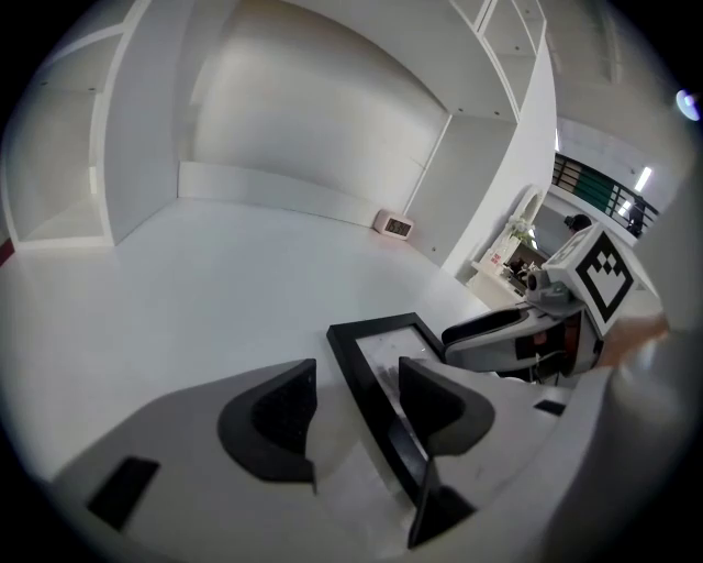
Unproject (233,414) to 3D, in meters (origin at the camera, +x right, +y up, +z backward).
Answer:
(-0.037, -0.041, -0.035)

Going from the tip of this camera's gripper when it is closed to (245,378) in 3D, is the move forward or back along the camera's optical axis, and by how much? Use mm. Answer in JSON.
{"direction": "back", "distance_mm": 52}

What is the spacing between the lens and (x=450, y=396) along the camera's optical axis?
46mm

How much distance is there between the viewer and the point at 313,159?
0.383m

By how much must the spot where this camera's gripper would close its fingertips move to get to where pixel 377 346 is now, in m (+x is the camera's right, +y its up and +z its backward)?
(0.011, -0.003, -0.021)

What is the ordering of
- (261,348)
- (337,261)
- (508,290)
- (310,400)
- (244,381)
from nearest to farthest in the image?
(244,381)
(310,400)
(261,348)
(337,261)
(508,290)

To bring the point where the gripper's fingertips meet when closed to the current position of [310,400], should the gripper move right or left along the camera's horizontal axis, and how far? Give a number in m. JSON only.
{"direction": "left", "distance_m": 0.032}

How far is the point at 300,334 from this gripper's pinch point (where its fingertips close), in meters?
0.054

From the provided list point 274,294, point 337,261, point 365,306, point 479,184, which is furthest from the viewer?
point 479,184

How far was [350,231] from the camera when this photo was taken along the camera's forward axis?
0.418 m

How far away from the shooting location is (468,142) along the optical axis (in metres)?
0.364

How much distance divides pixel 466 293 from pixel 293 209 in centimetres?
50.2

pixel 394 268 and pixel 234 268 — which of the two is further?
pixel 394 268

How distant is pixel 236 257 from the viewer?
0.556 feet

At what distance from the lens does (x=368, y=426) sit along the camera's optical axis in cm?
8.1

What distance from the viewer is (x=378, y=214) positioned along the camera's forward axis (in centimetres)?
52.0

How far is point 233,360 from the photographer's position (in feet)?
0.291

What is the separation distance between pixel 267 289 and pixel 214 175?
338mm

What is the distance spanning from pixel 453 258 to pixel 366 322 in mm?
469

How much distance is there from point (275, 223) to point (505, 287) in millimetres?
1246

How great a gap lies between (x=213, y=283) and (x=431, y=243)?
0.553 meters

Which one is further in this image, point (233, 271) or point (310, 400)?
point (233, 271)

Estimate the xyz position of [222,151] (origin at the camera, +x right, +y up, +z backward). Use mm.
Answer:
(-316, 307, -275)

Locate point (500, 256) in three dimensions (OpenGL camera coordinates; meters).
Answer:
(0.954, 0.144, -0.869)

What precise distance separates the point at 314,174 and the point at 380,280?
0.364 meters

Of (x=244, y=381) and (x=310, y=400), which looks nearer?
(x=244, y=381)

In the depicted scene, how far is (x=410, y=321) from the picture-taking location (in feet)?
0.570
